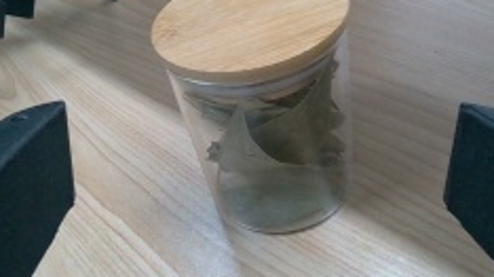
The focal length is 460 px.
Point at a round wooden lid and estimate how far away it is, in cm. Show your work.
Pixel: (252, 24)
Edges: (155, 25), (345, 25)
Span in pixels = 345 - 155 = 190 px
Real span ≈ 6.5 cm
Depth = focal length · real span / span in pixels = 460 · 6.5 / 190 = 15.7 cm
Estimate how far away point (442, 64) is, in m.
0.240
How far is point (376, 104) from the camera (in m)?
0.229
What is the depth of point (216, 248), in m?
0.187
